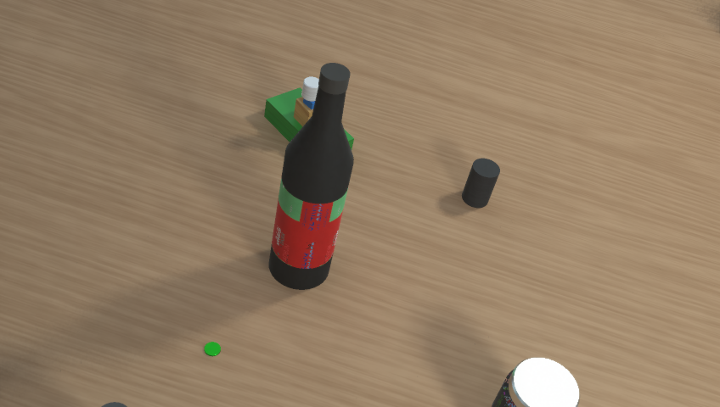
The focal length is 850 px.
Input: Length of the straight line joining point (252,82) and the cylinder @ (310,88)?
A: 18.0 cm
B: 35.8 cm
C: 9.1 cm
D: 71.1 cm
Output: A: 18.0 cm
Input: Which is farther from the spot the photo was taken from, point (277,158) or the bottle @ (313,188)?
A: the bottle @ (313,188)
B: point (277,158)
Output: B: point (277,158)
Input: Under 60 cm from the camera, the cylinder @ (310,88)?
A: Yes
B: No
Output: B: No
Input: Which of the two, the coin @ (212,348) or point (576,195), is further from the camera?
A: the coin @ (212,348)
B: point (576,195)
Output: B: point (576,195)
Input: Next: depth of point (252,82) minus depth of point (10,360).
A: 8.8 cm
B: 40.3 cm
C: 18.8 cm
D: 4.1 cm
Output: B: 40.3 cm
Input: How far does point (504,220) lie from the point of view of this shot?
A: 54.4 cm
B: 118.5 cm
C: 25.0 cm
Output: B: 118.5 cm
